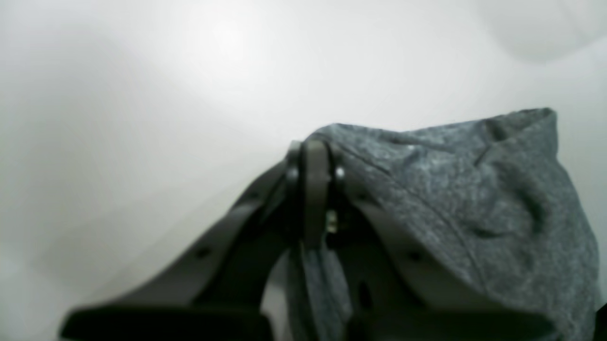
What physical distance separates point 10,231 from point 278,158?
0.119 m

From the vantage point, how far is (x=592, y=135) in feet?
0.761

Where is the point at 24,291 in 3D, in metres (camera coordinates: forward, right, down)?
(0.108, -0.122, 0.051)

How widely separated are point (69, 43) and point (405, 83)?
0.174 meters

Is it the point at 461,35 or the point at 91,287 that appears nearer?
the point at 91,287

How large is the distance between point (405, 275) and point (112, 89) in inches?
5.48

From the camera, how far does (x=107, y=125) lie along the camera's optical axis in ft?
0.379

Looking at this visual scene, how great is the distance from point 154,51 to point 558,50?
1.003ft

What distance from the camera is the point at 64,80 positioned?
0.111 meters

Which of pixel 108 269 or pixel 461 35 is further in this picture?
pixel 461 35

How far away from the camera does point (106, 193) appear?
0.116 meters

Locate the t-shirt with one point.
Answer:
[474, 199]

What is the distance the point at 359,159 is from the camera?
13.8cm

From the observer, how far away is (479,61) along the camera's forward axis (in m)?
0.184

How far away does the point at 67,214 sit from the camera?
0.366 ft

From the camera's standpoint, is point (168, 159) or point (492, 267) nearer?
point (168, 159)

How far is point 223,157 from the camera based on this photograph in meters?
0.130

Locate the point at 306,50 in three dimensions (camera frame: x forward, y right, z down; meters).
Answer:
(0.143, -0.001, -0.068)
